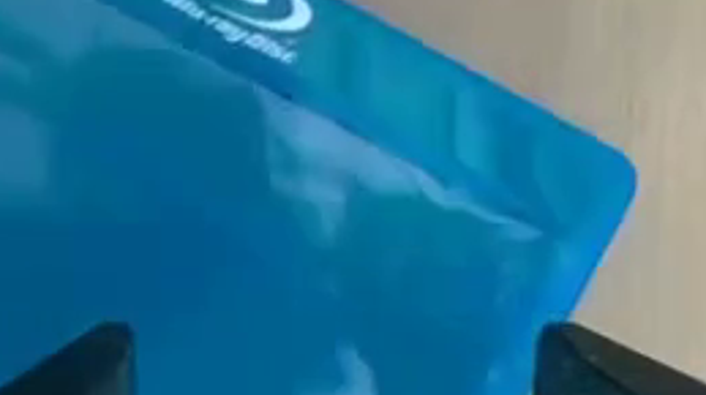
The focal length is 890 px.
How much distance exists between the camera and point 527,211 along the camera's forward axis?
143 millimetres

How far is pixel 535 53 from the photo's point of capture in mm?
151

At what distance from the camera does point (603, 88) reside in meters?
0.154

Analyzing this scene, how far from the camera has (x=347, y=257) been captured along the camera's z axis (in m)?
0.137

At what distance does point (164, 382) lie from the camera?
133 millimetres

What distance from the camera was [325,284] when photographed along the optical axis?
0.449ft

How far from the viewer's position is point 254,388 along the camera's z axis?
0.136 metres

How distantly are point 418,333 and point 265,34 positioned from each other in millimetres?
52

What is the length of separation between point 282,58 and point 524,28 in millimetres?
42

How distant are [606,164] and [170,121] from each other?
0.228 ft

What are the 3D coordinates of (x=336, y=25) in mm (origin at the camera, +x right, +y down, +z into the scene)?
(-3, -26, 138)

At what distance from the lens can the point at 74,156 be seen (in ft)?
0.425

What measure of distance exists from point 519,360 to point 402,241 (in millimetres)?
28

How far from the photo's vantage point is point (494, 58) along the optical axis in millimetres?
150

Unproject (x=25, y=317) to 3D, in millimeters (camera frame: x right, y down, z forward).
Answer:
(-50, 18, 130)

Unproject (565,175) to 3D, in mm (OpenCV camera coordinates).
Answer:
(33, -3, 145)
